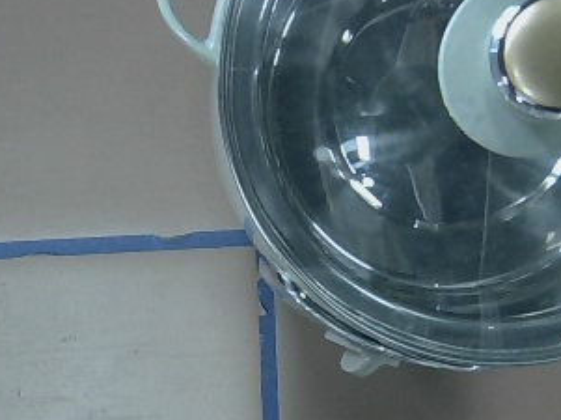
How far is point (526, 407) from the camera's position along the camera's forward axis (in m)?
0.514

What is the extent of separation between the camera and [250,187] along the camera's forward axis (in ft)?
1.211

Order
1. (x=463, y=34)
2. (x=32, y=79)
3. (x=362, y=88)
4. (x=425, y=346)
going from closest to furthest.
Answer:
(x=463, y=34)
(x=425, y=346)
(x=362, y=88)
(x=32, y=79)

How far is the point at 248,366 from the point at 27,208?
159mm

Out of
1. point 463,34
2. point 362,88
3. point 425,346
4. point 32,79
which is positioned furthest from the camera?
point 32,79

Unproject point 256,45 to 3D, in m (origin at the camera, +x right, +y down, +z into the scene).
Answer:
(-0.011, -0.068, 0.374)

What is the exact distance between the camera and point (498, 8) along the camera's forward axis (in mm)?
329

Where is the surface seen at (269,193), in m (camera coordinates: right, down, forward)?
(-0.005, -0.007, 0.376)

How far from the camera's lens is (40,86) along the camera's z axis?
49.5 centimetres

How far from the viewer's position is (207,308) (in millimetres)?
504

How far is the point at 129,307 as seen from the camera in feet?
1.647

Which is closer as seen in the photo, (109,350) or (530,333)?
(530,333)

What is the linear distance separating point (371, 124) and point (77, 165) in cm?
16.9

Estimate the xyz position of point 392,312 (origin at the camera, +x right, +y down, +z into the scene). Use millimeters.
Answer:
(48, 44, 378)

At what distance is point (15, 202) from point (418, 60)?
236 mm

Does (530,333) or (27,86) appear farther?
(27,86)

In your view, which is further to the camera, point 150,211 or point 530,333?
point 150,211

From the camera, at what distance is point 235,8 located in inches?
14.48

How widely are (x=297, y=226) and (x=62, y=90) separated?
190mm

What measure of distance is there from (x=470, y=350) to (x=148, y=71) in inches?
9.52

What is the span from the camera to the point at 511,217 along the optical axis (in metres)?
0.439

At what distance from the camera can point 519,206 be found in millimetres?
438

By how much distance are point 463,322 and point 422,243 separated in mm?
74
